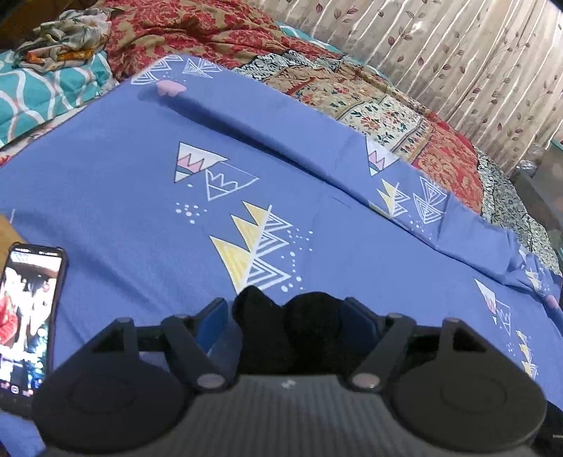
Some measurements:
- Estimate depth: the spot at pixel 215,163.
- approximately 14.1 inches
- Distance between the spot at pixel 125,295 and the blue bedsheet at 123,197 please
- approximately 5.0 inches
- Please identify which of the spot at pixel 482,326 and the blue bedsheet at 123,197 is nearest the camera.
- the blue bedsheet at 123,197
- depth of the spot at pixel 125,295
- approximately 7.5 inches
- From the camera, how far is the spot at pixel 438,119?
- approximately 29.4 inches
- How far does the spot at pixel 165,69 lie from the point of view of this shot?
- approximately 16.9 inches
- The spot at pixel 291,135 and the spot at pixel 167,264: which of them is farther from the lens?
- the spot at pixel 291,135
